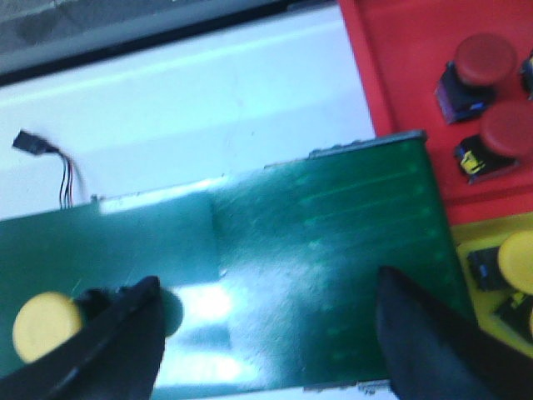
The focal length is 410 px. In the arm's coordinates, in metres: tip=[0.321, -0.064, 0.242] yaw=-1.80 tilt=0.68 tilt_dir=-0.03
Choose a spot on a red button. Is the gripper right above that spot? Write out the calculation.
Red button: at (485, 57)
Spot straight below the gripper: (312, 312)
Gap right in the image: about 0.123 m
Gap up in the image: about 0.158 m
Image right, in the arm's axes = (cos(yaw), sin(yaw)) = (cos(-1.80), sin(-1.80)) = (-0.227, -0.974)
Image up, in the arm's axes = (-sin(yaw), cos(yaw)) = (0.974, -0.227)
Move = gap right * image right + gap up * image up = 0.123 * (-0.227, -0.974) + 0.158 * (0.974, -0.227) = (0.126, -0.156) m
New position = tip + move = (0.321, -0.064) + (0.126, -0.156) = (0.447, -0.220) m
Distance to move = sqrt(0.126^2 + (-0.156)^2) = 0.201 m
Lined up (within 0.02 m)? 0.201 >= 0.02, so no
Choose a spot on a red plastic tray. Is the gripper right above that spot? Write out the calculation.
Red plastic tray: at (404, 39)
Spot straight below the gripper: (312, 312)
Gap right in the image: about 0.090 m
Gap up in the image: about 0.232 m
Image right, in the arm's axes = (cos(yaw), sin(yaw)) = (cos(-1.80), sin(-1.80)) = (-0.227, -0.974)
Image up, in the arm's axes = (-sin(yaw), cos(yaw)) = (0.974, -0.227)
Move = gap right * image right + gap up * image up = 0.090 * (-0.227, -0.974) + 0.232 * (0.974, -0.227) = (0.206, -0.140) m
New position = tip + move = (0.321, -0.064) + (0.206, -0.140) = (0.527, -0.204) m
Distance to move = sqrt(0.206^2 + (-0.140)^2) = 0.249 m
Lined up (within 0.02 m)? 0.249 >= 0.02, so no
